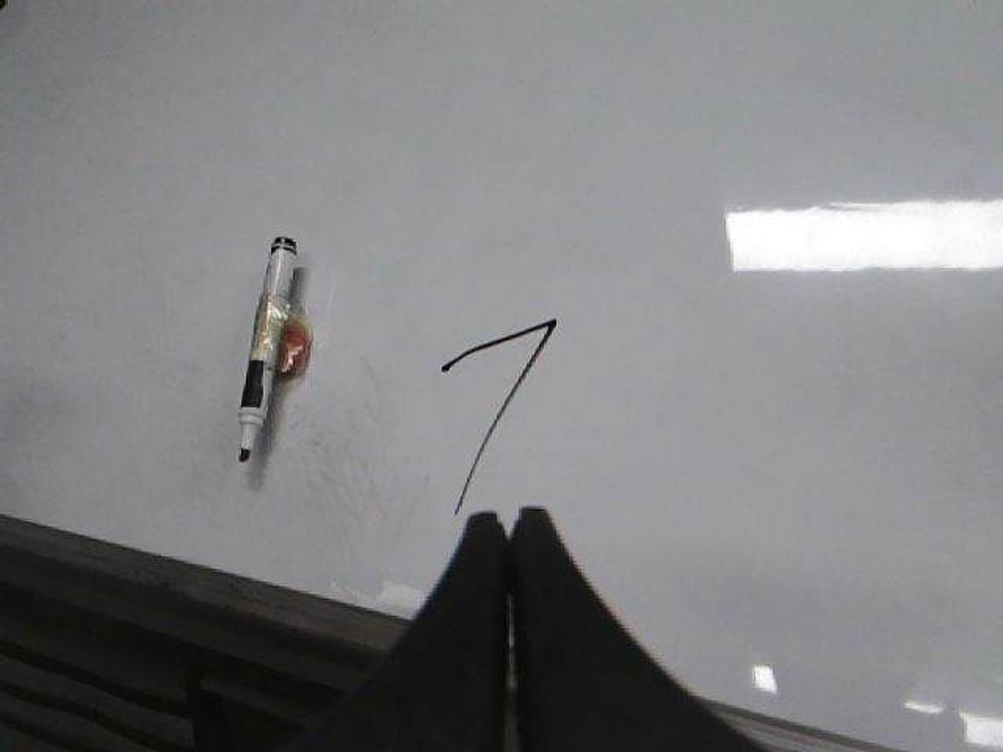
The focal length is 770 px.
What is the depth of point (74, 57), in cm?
67.5
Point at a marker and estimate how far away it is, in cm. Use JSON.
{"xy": [273, 306], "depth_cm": 44.3}
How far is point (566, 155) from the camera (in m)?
0.427
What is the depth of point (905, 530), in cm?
30.1
